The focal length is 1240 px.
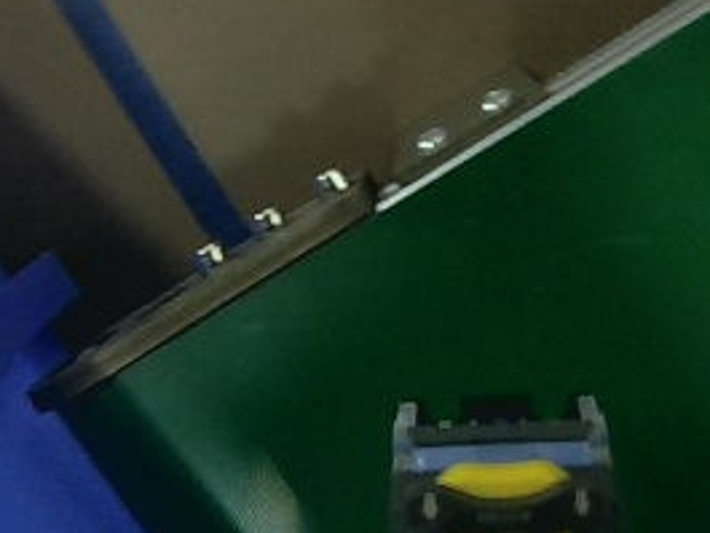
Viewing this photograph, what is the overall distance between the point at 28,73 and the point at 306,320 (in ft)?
0.364

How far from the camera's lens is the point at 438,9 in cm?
29.6

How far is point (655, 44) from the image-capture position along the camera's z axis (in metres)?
0.227

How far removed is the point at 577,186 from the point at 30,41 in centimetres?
14.5

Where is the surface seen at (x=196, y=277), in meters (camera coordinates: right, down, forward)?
(-0.032, 0.002, 0.252)

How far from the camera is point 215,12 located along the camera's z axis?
0.983 ft

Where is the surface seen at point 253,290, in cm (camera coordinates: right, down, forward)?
(-2.0, 0.5, 24.2)

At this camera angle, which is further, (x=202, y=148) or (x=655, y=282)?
(x=202, y=148)

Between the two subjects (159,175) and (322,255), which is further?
(159,175)

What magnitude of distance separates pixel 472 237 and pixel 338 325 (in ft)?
0.103

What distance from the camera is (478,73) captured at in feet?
0.982

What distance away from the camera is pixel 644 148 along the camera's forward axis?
232mm

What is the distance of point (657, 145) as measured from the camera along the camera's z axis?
0.232m

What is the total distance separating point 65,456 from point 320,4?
0.397 feet

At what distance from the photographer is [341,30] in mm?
299

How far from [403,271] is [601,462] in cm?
8.6

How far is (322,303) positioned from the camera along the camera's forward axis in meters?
0.242

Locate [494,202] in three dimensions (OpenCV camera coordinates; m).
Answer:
(0.027, -0.012, 0.236)

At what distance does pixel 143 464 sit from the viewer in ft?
0.822

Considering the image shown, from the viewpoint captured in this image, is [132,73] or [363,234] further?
[132,73]

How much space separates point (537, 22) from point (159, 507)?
14.2 cm
